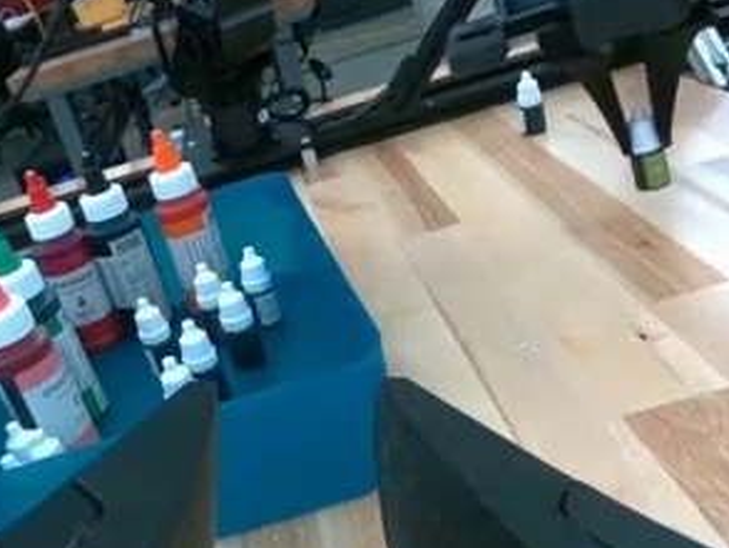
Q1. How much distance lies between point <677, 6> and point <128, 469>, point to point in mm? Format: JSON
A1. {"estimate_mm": 390}

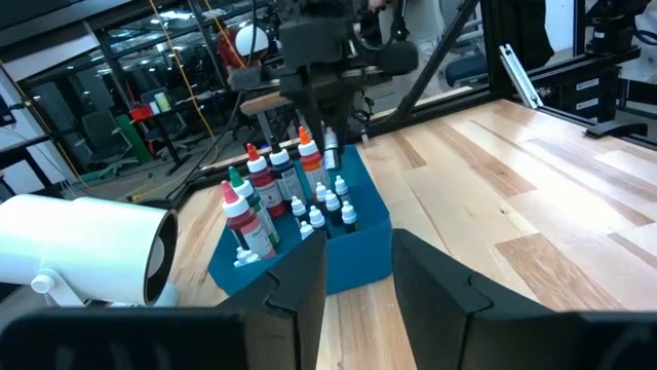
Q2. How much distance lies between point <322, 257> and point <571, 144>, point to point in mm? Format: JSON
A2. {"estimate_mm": 510}

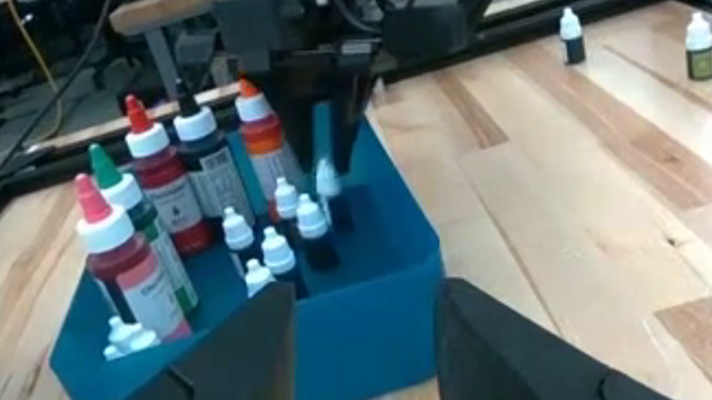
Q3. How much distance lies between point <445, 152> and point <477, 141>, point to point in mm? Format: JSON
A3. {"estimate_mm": 28}

